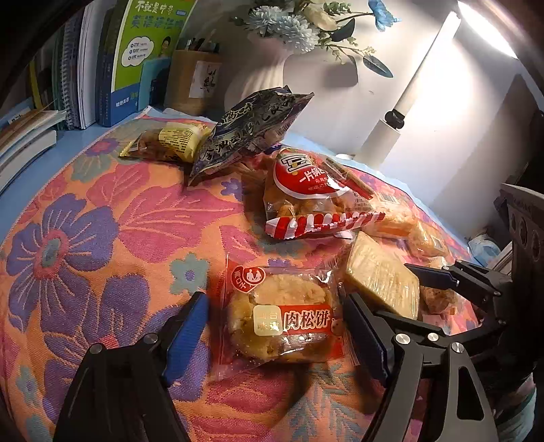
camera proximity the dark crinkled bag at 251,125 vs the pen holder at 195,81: the dark crinkled bag
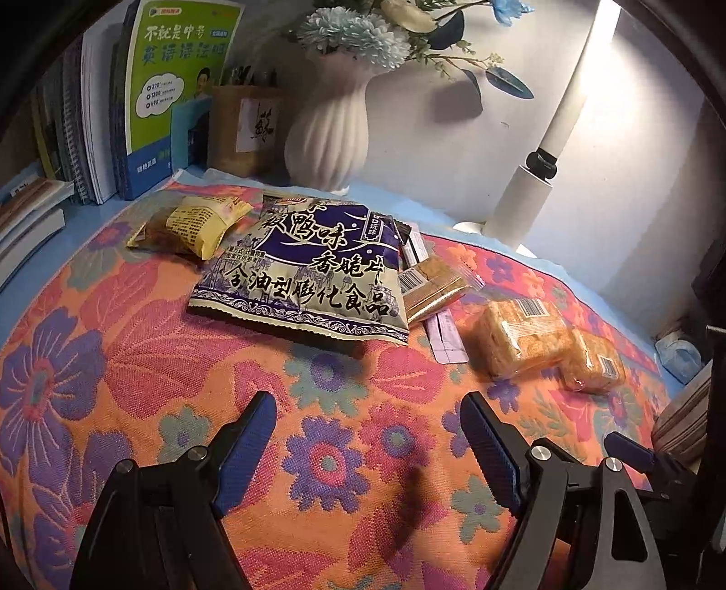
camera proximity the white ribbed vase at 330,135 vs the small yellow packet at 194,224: the small yellow packet
